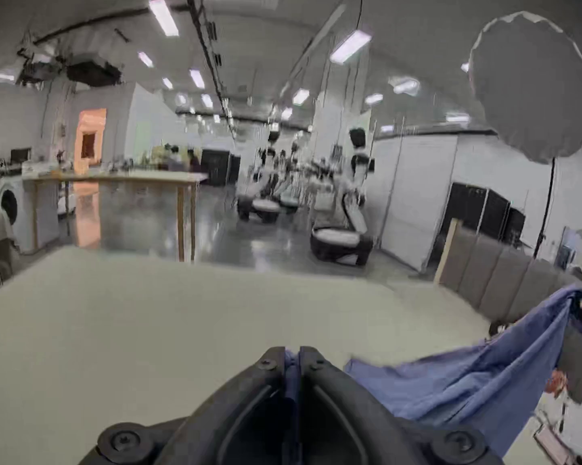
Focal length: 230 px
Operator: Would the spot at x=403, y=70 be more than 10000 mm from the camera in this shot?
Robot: No
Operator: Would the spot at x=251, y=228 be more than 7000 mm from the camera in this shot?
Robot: No
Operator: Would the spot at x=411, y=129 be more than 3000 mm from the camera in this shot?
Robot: Yes
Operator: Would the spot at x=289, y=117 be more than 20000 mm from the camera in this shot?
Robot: No
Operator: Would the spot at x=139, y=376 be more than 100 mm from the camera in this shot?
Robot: Yes
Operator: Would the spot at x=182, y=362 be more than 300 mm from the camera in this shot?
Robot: Yes
